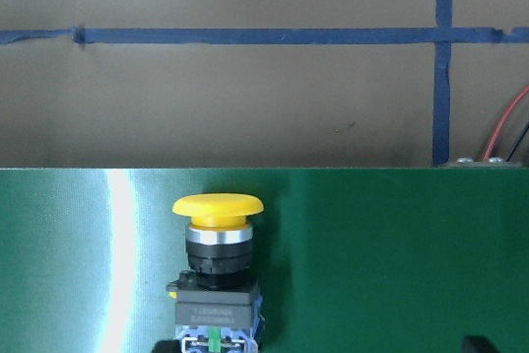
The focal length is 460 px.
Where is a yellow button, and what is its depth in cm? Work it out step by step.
Pixel: (218, 212)
Edge pixels: (173, 211), (261, 211)
Apparent size = 261 - 173 = 88 px
Physical size ≈ 4.2 cm
Distance from the camera = focal length × physical size / apparent size = 460 × 4.2 / 88 = 22.0 cm
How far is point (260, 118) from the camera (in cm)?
29.5
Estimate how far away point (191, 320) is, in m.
0.206
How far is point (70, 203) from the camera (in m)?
0.232
